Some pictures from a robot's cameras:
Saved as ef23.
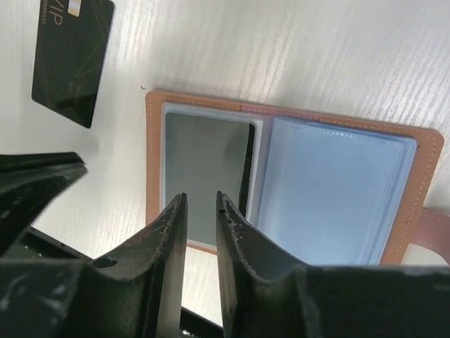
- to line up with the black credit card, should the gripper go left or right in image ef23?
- left
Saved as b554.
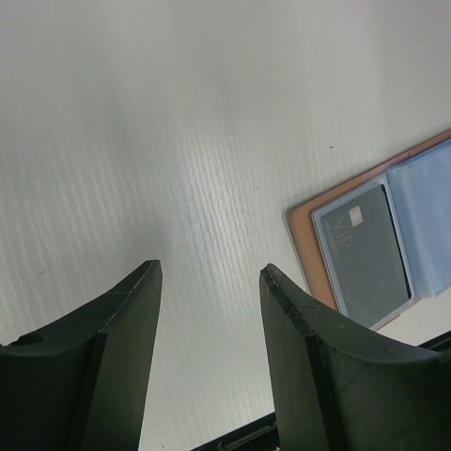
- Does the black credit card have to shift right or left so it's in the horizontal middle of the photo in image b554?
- left
